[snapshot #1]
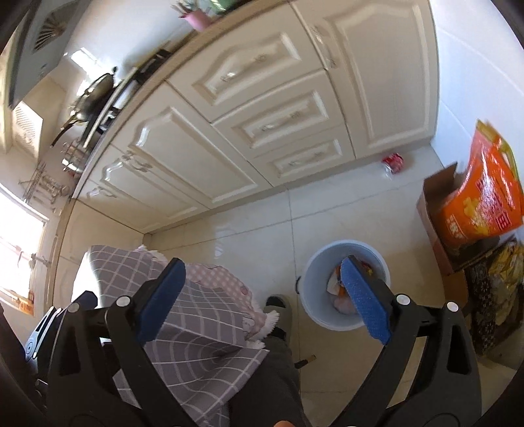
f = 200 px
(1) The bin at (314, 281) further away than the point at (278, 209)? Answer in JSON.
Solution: {"estimate": false}
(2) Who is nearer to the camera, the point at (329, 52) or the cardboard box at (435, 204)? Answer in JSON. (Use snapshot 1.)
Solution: {"estimate": "point at (329, 52)"}
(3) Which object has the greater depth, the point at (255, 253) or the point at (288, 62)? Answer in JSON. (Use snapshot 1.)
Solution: {"estimate": "point at (255, 253)"}
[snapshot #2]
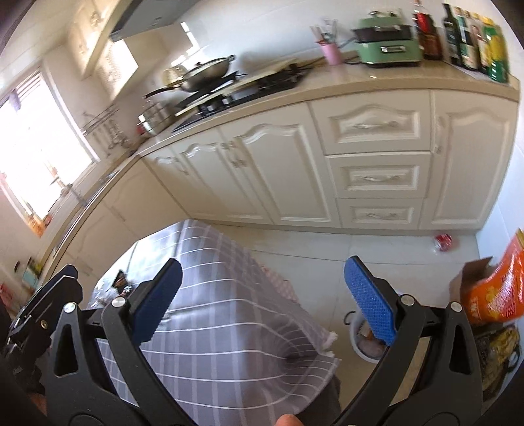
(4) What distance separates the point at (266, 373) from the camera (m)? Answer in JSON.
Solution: {"estimate_m": 0.180}
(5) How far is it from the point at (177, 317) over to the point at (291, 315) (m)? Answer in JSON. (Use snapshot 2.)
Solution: {"estimate_m": 0.185}
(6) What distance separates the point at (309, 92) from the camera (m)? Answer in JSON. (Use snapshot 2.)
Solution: {"estimate_m": 0.550}
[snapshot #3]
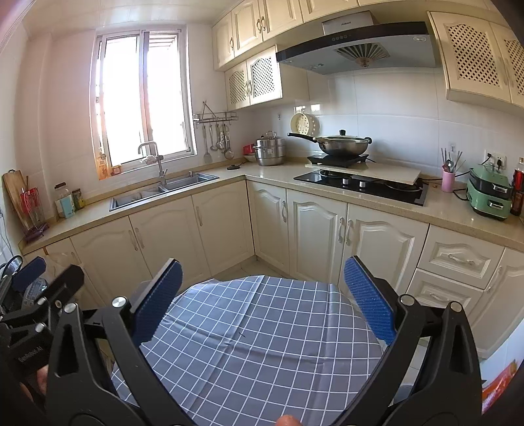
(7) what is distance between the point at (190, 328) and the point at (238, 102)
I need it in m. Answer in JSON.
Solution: {"estimate_m": 1.804}
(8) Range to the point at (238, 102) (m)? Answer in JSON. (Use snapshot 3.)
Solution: {"estimate_m": 1.715}
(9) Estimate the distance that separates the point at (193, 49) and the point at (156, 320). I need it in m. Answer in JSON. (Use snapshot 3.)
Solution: {"estimate_m": 2.144}
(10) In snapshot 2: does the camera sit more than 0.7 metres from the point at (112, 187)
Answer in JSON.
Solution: {"estimate": true}
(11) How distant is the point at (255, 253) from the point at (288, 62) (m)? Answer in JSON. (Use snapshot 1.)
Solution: {"estimate_m": 0.808}
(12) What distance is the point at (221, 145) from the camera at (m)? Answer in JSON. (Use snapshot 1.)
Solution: {"estimate_m": 0.716}
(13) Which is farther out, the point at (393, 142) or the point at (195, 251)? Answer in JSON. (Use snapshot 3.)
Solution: {"estimate": "point at (195, 251)"}
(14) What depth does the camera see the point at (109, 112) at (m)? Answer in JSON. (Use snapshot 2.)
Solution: {"estimate_m": 1.370}
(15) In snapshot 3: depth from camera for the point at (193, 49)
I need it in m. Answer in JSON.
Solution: {"estimate_m": 1.448}
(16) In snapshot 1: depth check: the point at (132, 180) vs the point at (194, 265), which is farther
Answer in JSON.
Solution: {"estimate": "point at (132, 180)"}
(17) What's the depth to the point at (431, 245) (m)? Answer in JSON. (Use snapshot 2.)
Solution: {"estimate_m": 0.744}
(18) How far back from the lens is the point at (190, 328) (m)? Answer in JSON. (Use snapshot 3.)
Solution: {"estimate_m": 0.382}
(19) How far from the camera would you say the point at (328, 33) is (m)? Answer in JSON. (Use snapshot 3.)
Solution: {"estimate_m": 0.785}
